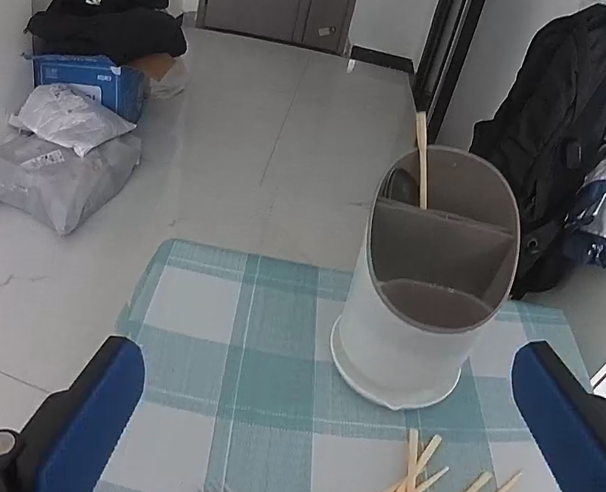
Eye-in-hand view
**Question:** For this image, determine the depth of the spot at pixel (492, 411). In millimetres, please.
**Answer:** Maybe 362 mm.

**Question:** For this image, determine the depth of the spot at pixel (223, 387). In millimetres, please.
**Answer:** Maybe 341 mm.

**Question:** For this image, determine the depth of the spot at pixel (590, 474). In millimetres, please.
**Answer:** Maybe 66 mm.

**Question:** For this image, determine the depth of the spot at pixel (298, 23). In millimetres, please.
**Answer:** Maybe 2336 mm.

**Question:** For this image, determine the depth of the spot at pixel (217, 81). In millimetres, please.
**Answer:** Maybe 1825 mm.

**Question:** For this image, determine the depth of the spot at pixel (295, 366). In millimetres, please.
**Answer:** Maybe 370 mm.

